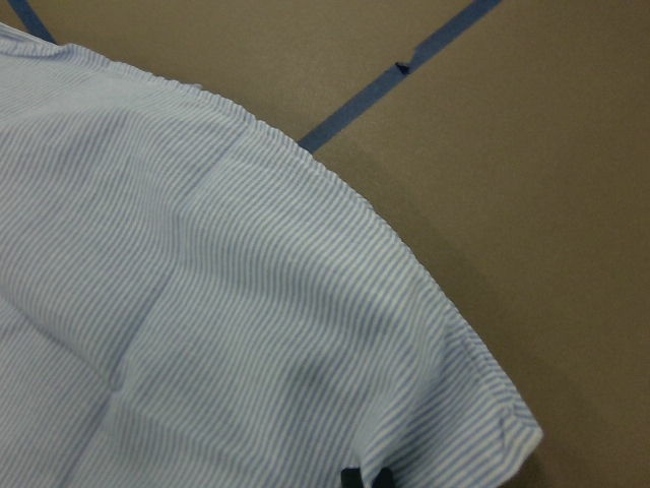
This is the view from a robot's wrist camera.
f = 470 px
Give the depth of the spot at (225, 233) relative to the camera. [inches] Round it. 7 inches
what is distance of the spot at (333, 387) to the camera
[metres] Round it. 0.16 metres
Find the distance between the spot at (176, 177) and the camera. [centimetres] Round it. 19 centimetres
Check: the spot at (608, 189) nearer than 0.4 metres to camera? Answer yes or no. yes
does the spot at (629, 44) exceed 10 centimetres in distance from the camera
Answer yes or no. yes
